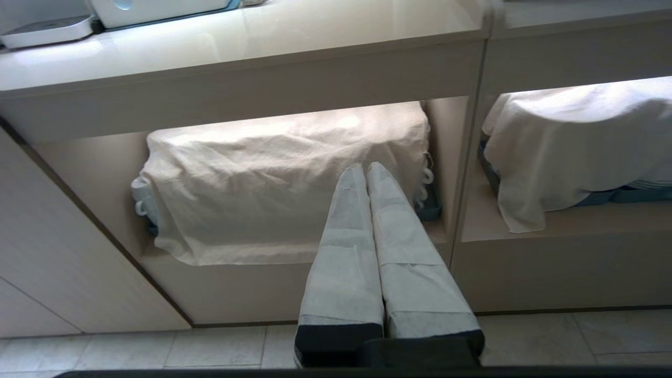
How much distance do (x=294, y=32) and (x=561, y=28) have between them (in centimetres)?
40.0

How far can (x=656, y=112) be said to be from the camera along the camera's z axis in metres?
0.71

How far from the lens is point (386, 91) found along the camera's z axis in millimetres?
557

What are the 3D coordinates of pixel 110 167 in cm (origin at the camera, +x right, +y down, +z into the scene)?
(-55.7, -6.5, 83.6)

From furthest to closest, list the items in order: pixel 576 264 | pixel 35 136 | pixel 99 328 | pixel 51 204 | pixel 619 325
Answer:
pixel 99 328, pixel 619 325, pixel 576 264, pixel 51 204, pixel 35 136

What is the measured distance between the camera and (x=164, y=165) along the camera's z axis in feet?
2.94

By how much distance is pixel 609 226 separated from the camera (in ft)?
2.66

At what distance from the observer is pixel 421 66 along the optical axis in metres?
0.53

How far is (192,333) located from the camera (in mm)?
1185

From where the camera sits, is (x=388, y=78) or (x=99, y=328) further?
(x=99, y=328)

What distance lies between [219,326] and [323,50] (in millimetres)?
1029

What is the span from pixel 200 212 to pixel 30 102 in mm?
412

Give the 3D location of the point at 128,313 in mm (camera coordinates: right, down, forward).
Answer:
(-678, 390, 1106)

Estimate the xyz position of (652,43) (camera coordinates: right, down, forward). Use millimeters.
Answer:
(452, -215, 491)

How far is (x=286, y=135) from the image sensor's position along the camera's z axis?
87.1 cm

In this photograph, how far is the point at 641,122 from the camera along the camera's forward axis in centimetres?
72.0

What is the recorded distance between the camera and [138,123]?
604 millimetres

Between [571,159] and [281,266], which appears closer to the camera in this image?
[571,159]

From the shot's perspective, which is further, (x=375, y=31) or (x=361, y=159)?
(x=361, y=159)

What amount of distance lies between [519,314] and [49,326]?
1584 millimetres

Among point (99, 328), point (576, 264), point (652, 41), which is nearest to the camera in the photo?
point (652, 41)

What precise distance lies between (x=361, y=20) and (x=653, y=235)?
2.729 feet

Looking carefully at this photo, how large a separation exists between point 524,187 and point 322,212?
0.49 m
